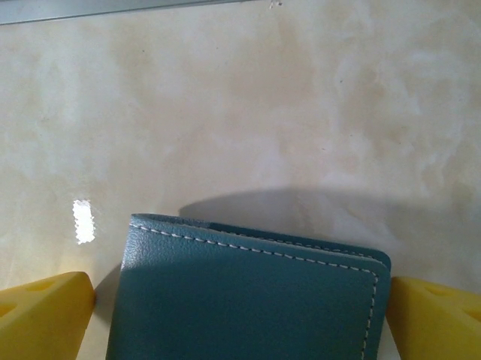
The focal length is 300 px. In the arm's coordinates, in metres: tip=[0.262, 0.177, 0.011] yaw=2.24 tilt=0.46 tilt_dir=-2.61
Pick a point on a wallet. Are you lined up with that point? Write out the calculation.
Wallet: at (209, 290)
Going straight down, the gripper lands at: (238, 290)
Error right in the image: about -0.008 m
Error up in the image: about 0.005 m
Image right, in the arm's axes = (cos(yaw), sin(yaw)) = (cos(2.24), sin(2.24)) = (-0.620, 0.784)
Image up, in the arm's axes = (-sin(yaw), cos(yaw)) = (-0.784, -0.620)
Move = error right * image right + error up * image up = -0.008 * (-0.620, 0.784) + 0.005 * (-0.784, -0.620) = (0.001, -0.009) m
New position = tip + move = (0.262, 0.177) + (0.001, -0.009) = (0.263, 0.168) m
Length of the move = sqrt(0.001^2 + (-0.009)^2) = 0.009 m
Lined up (within 0.02 m)? 0.009 < 0.02, so yes
